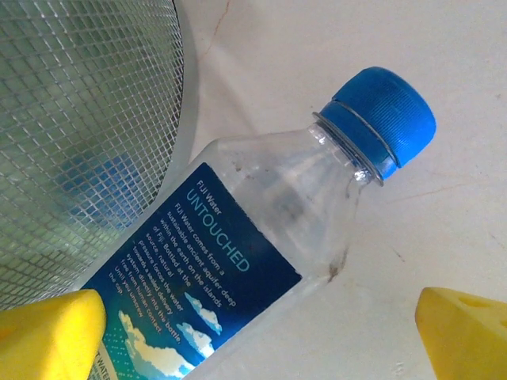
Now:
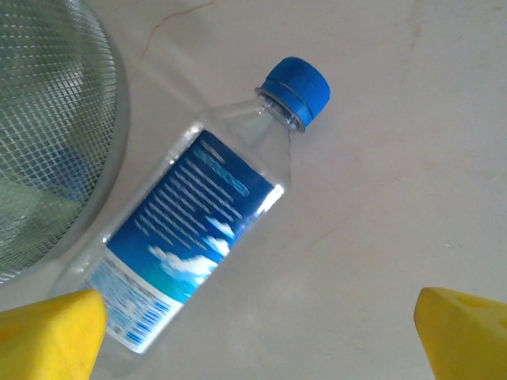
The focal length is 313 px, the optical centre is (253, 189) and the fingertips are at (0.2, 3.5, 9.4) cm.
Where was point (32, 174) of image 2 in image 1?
[82, 193]
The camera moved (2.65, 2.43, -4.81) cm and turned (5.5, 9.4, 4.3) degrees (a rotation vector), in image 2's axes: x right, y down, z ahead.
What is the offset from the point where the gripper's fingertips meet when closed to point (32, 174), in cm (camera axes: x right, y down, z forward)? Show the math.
In image 1: (82, 193)
Lens distortion: small
Without the rotation = (82, 193) rotated by (-5.5, -9.4, -4.3) degrees = (8, 242)
Parallax in y = 242 - 174 = 68 px
Pixels from centre = 242 - 189 = 53 px
Depth = (focal length * move down - pixels from centre * move ahead) / parallax = (313 * 2.43 - 53 * (-4.81)) / 68 = (760.59 - (-254.93)) / 68 = 1015.52 / 68 = 14.9 cm
Right of the camera ~ -10.7 cm
Down from the camera ~ -0.7 cm
Offset = (right, down, depth) - fingertips = (-10.7, -0.7, 14.9) - (0.2, 3.5, 9.4) = (-10.9, -4.2, 5.5) cm
Is that point where the fingertips would close? no
